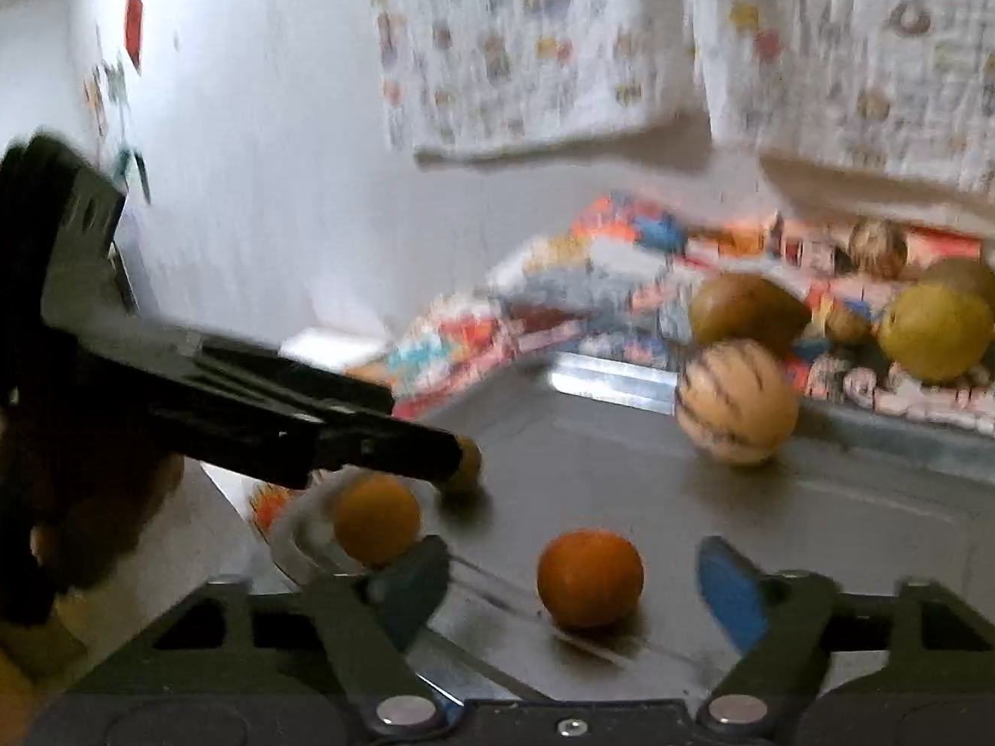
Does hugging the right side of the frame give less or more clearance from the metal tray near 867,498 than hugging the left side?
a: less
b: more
a
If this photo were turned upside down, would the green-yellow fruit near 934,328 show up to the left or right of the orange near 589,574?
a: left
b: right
a
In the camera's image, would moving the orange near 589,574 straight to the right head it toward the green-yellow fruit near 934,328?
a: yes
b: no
a
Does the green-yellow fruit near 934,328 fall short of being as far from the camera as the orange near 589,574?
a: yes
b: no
b
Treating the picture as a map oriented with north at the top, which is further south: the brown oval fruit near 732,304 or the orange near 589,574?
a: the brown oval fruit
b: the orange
b
